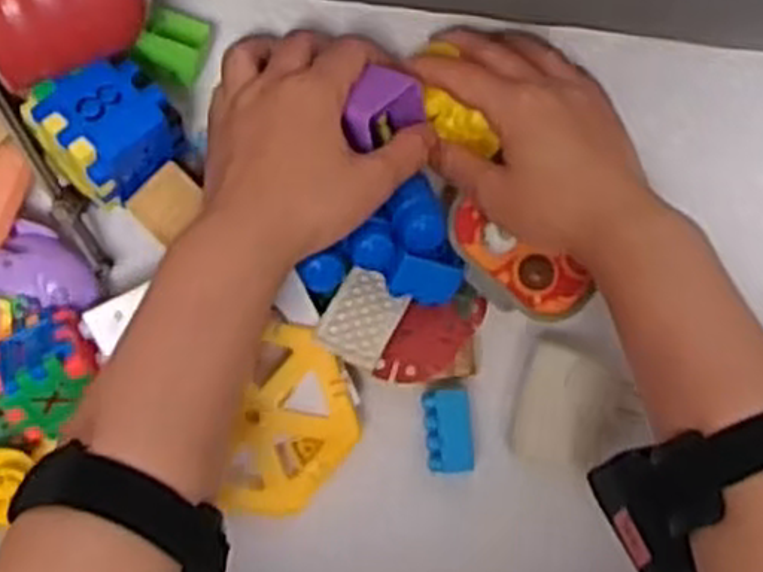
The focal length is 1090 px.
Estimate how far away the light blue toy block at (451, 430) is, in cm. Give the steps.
Endpoints: (444, 385), (452, 474)
Real size ≈ 4.3 cm
Apparent size = sqrt((452 - 444)^2 + (474 - 385)^2) = 89 px
Distance from the camera = focal length * real size / apparent size = 1090 * 4.3 / 89 = 52.7 cm
